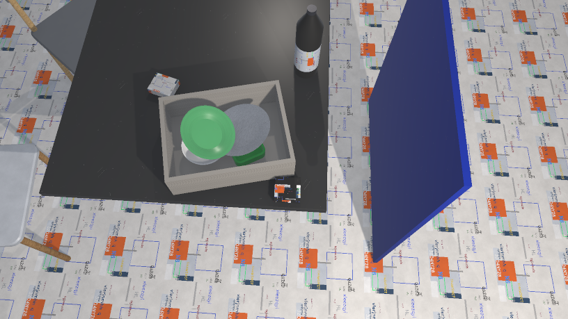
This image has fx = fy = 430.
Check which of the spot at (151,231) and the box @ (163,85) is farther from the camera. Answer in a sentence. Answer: Of the spot at (151,231) and the box @ (163,85), the more remote from the camera is the spot at (151,231).
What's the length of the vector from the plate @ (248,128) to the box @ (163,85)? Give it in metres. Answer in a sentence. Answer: From the plate @ (248,128) to the box @ (163,85) it is 0.37 m.
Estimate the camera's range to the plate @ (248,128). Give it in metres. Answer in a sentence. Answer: The plate @ (248,128) lies at roughly 1.41 m from the camera.
